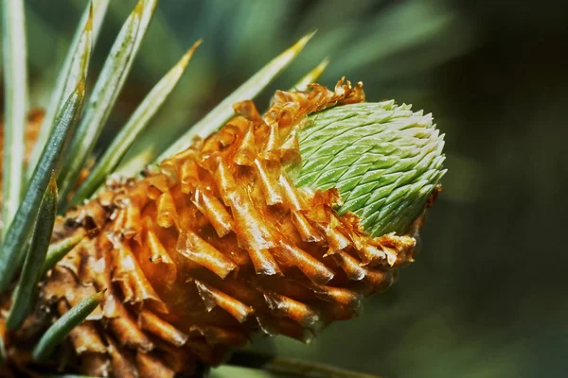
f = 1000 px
**Question:** The spiky green tip near 373,161 — depth? Give it in centimetres. Roughly is fine. Don't use digits.
**Answer:** six centimetres

**Question:** Find the depth of the green pine needle near 133,128. Give it in centimetres. Roughly is fine. Don't use digits.
**Answer:** seven centimetres

**Question:** How far do you reckon the green pine needle near 133,128 is from the spot at pixel 333,263? Give it in centimetres. Roughly is fine. Don't use digits.
**Answer:** two centimetres

**Question:** Work out how far the spot at pixel 93,256 is from the camera's viewpoint. Give it in centimetres. Roughly is fine. Don't use digits.
**Answer:** six centimetres

